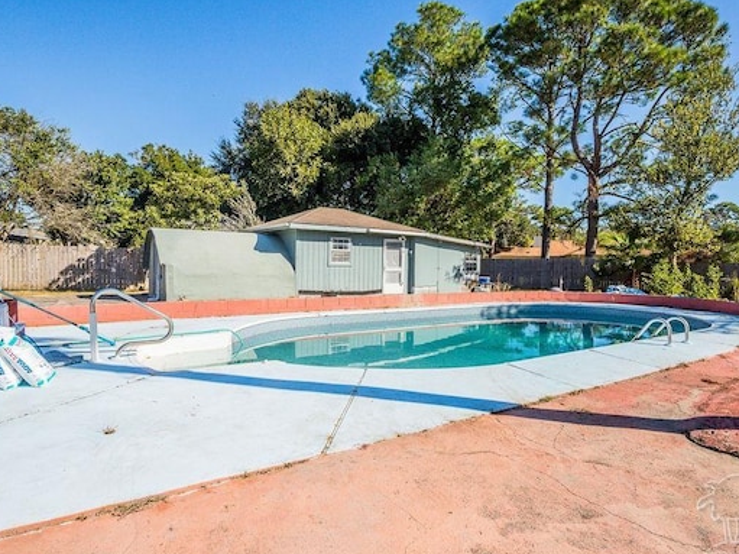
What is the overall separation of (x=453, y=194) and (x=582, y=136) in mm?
6843

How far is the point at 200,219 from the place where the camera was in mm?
20442

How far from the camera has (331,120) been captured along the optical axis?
25036 mm

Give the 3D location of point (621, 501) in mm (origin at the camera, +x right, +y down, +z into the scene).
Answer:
(1568, 1392, 2480)

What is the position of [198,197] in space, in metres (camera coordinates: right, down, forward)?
(-8.22, -3.88, 20.41)

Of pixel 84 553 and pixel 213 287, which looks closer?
pixel 84 553

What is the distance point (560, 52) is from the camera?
1748 cm

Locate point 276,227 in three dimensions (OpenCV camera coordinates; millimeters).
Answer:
(-3051, -1654, 13882)

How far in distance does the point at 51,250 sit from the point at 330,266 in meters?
11.0

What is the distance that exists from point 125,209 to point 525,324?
19.8m

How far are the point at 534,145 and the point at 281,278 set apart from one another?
1391 cm

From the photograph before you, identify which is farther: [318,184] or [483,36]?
[318,184]

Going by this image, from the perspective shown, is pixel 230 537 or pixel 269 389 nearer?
pixel 230 537

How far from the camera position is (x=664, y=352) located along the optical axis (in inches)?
249

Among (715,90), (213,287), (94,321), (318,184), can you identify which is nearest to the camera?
(94,321)

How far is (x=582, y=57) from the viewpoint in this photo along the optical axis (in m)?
17.0

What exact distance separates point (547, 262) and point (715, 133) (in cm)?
832

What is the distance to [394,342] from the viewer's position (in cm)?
1016

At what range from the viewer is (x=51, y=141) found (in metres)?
16.7

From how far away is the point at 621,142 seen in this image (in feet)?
60.9

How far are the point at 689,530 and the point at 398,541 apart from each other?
5.32 feet

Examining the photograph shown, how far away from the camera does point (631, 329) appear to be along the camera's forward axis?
1128 centimetres

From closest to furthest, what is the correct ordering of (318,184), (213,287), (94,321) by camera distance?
(94,321) → (213,287) → (318,184)
